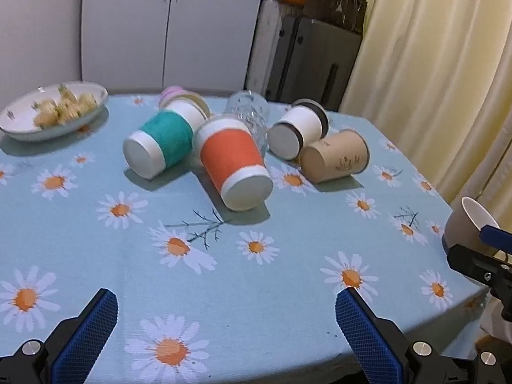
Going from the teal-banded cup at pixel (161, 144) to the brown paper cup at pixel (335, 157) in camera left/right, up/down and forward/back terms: 21 cm to the right, 0 cm down and 5 cm forward.
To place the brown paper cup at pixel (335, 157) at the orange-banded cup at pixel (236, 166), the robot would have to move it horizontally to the left in the image.
